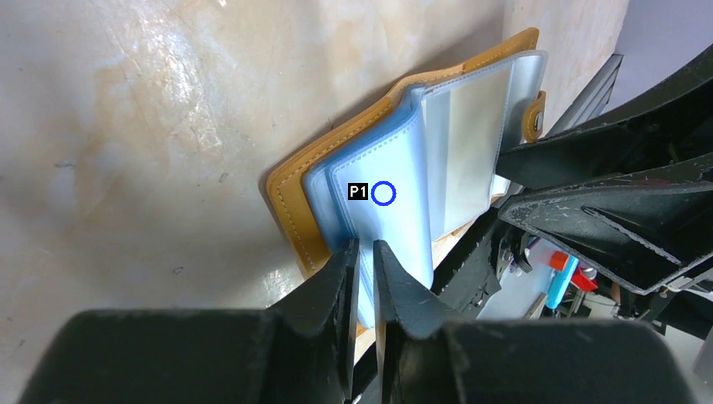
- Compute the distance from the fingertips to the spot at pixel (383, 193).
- Approx. 25 mm
